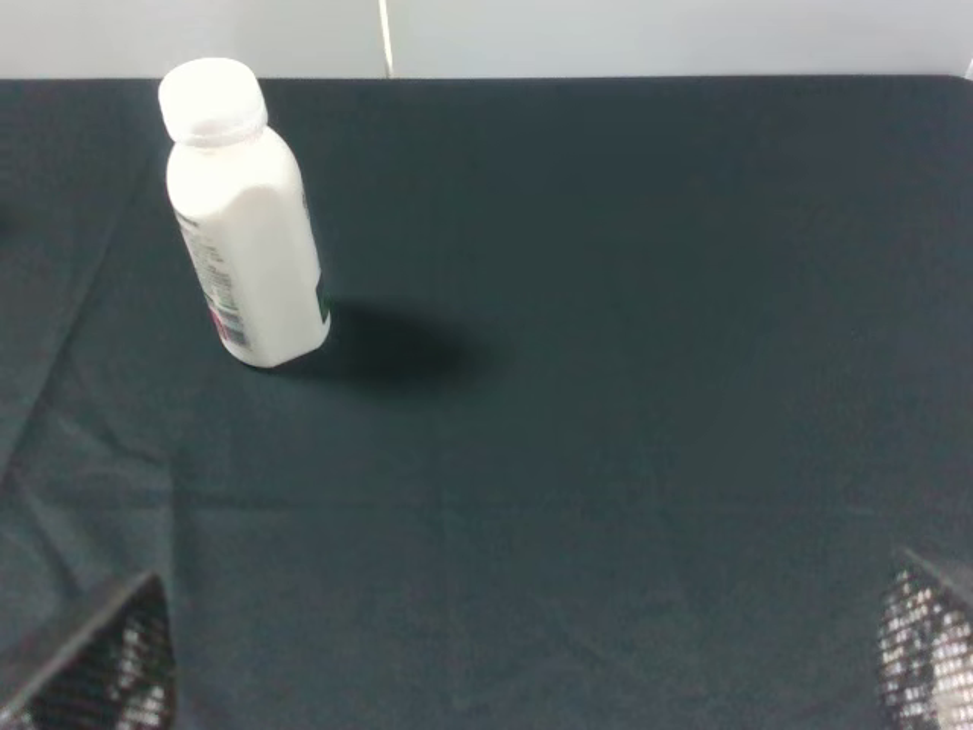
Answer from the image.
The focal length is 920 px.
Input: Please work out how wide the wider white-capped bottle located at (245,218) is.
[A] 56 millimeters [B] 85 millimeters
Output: A
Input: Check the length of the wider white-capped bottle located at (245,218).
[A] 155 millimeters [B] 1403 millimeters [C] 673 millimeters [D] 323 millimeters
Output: A
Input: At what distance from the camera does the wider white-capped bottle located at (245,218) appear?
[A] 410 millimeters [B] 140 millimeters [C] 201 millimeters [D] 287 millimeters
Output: A
